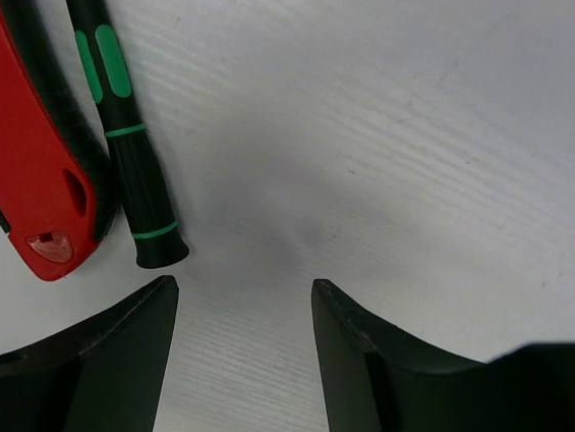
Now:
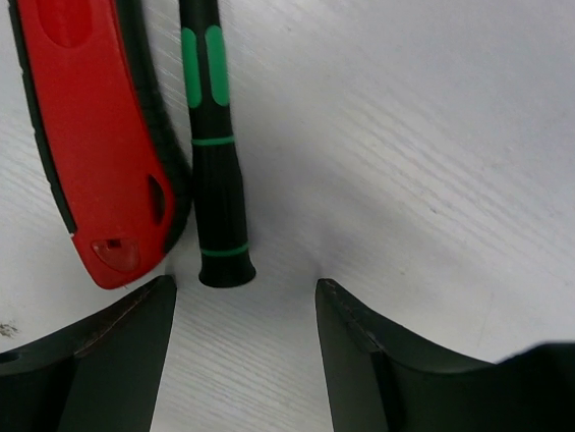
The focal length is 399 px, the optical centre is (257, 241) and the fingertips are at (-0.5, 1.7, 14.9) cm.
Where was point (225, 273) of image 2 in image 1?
[157, 253]
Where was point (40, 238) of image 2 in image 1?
out of view
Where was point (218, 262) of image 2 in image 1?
[149, 243]
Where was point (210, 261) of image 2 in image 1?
[141, 244]
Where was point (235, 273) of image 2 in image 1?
[166, 252]
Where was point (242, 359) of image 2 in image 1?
[199, 337]
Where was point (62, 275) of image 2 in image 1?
[17, 276]
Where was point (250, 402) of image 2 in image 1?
[216, 379]
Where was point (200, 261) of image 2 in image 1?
[135, 245]
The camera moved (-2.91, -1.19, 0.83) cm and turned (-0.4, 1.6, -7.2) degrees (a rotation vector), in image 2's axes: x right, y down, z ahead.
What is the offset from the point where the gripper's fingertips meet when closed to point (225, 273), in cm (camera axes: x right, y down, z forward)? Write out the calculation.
In image 1: (157, 253)
Lens distortion: small
With the camera's turn undone = (157, 253) rotated by (0.4, -1.6, 7.2) degrees = (145, 237)
Disparity in x = 145 - 225 = -80 px
Pixels from centre = 145 - 257 = -112 px
Depth = (focal length * move right - pixels from centre * move ahead) / disparity = (399 * (-2.91) - (-112) * 0.83) / (-80) = (-1161.09 - (-92.96)) / (-80) = -1068.13 / (-80) = 13.4 cm
Right of the camera = (x - centre x) * depth / focal length = (225 - 257) * 13.4 / 399 = -1.1 cm
Down from the camera = (y - centre y) * depth / focal length = (273 - 241) * 13.4 / 399 = 1.1 cm
Offset = (right, down, depth) - fingertips = (-1.1, 1.1, 13.4) - (-0.5, 1.7, 14.9) = (-0.6, -0.6, -1.5) cm
Between the fingers? maybe
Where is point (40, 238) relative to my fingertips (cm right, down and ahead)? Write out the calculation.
In image 1: out of view, so can't triangulate
Depth by eye ≈ 13.9 cm
Right of the camera = (x - centre x) * depth / focal length = (40 - 257) * 13.9 / 399 = -7.6 cm
Down from the camera = (y - centre y) * depth / focal length = (238 - 241) * 13.9 / 399 = -0.1 cm
Offset = (right, down, depth) - fingertips = (-7.6, -0.1, 13.9) - (-0.5, 1.7, 14.9) = (-7.1, -1.8, -1.0) cm
Between the fingers? no
